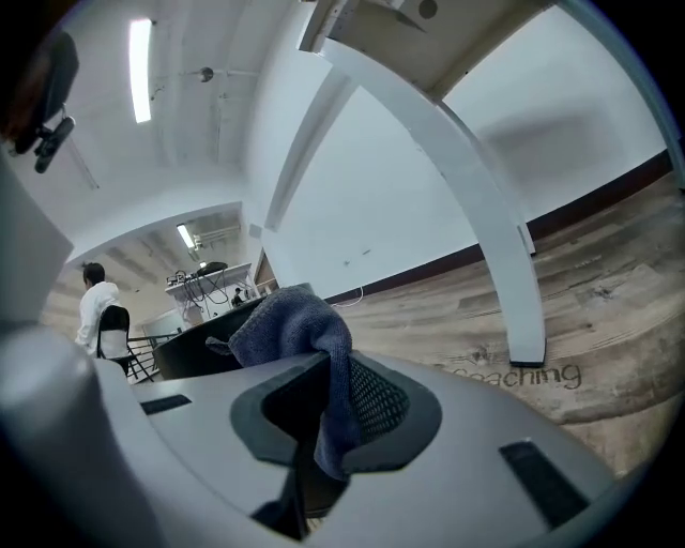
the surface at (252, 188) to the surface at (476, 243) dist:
294.7 centimetres.
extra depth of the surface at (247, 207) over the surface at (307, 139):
115.5 centimetres.
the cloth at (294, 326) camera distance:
10.2 centimetres.
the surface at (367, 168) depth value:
95.0 centimetres.
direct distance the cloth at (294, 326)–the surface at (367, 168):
112.8 centimetres.
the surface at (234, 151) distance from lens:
224.8 centimetres.
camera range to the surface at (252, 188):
228.8 centimetres.
